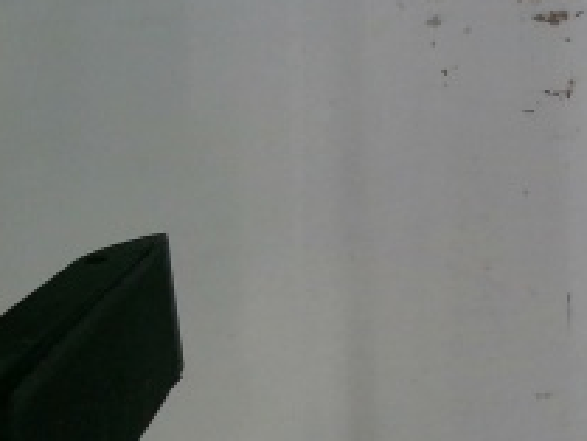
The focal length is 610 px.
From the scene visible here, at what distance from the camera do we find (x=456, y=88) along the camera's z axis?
0.849 ft

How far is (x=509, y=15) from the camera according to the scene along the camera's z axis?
0.259 meters

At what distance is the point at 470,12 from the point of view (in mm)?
259

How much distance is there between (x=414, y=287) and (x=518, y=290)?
1.84 inches

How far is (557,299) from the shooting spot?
0.256 m

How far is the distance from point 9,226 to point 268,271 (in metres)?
0.101

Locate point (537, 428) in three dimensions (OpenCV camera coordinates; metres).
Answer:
(0.108, 0.092, 0.255)

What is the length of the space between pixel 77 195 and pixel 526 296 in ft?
0.629

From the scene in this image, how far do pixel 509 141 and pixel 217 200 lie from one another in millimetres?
128

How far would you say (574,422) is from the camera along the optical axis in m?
0.255

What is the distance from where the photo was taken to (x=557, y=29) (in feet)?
0.846

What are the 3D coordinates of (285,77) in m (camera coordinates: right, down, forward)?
(-0.002, -0.060, 0.261)

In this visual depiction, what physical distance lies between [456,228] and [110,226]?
14.2 cm

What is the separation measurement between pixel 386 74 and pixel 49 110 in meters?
0.136

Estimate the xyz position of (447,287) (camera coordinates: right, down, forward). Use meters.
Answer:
(0.067, 0.029, 0.258)

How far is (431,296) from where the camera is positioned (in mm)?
258

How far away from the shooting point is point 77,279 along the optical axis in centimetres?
8.7

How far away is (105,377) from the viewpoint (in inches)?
3.17
